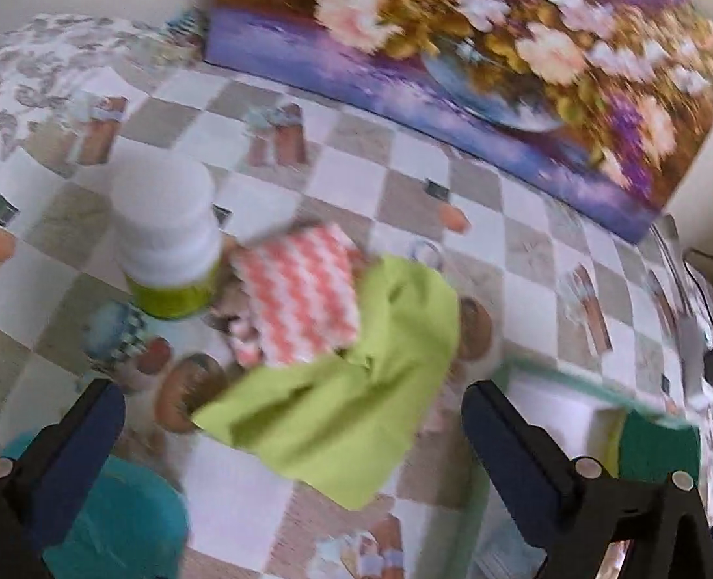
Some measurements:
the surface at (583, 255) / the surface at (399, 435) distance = 29.9 cm.
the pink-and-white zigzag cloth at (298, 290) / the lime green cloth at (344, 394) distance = 6.8 cm.
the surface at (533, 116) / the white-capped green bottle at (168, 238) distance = 38.5 cm.
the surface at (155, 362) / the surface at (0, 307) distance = 12.5 cm.
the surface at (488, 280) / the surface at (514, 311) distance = 3.5 cm.
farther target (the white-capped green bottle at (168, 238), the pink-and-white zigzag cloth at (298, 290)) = The pink-and-white zigzag cloth.
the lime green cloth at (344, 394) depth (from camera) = 23.4 cm.
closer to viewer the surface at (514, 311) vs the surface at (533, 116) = The surface at (514, 311).
